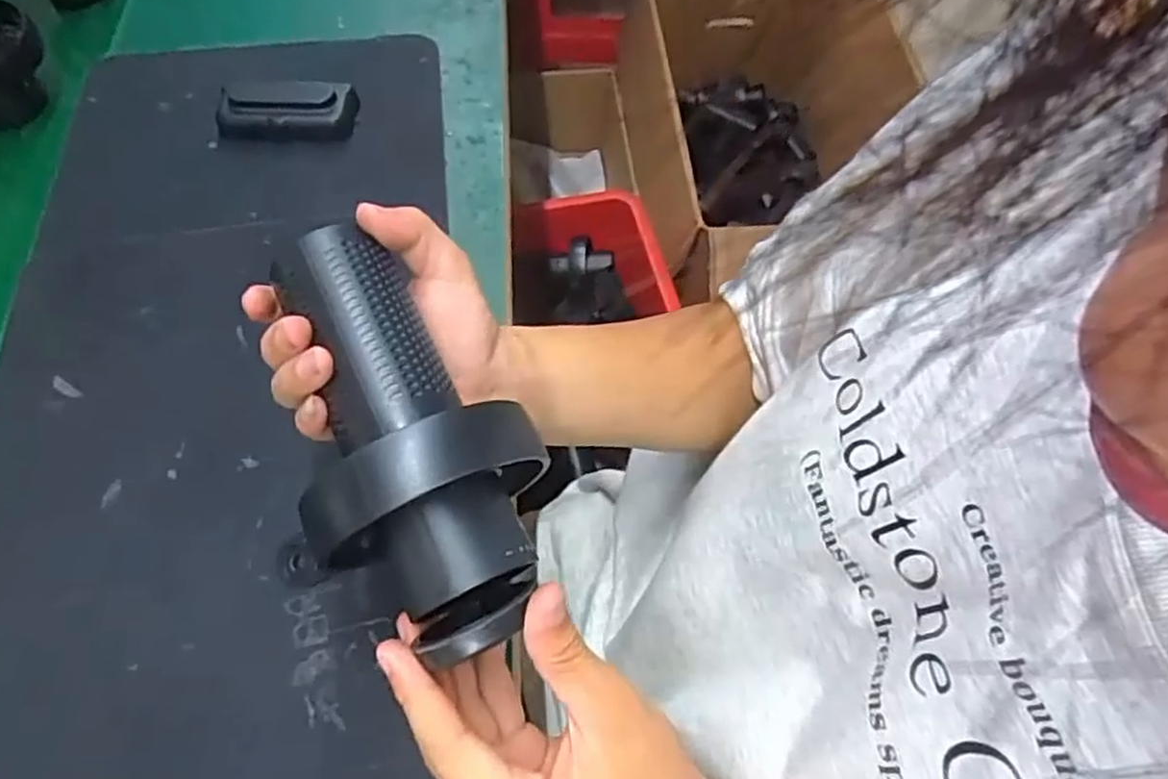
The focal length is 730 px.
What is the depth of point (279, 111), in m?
0.56
